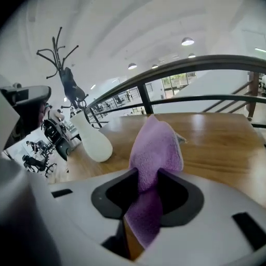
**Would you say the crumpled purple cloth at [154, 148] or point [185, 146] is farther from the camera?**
Point [185, 146].

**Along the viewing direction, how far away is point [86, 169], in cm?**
Approx. 33 centimeters.

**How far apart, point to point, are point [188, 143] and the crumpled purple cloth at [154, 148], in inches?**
Approx. 7 inches.

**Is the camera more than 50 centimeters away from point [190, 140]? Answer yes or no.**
No.

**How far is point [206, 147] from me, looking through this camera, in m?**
Approx. 0.17 meters.

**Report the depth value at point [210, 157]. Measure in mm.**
Approx. 141 millimeters.

